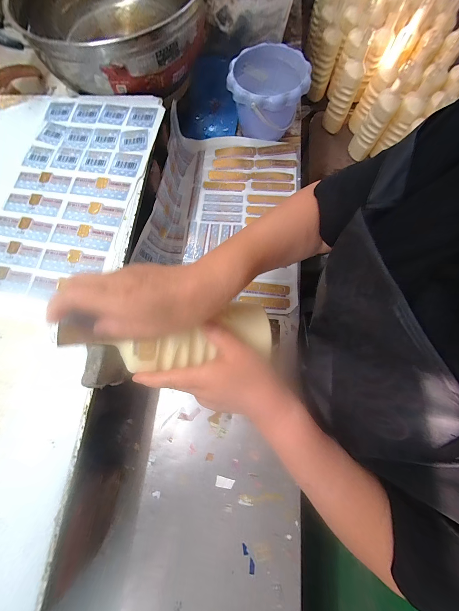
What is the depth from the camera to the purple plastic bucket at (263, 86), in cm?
48.4
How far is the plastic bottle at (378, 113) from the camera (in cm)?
75.4
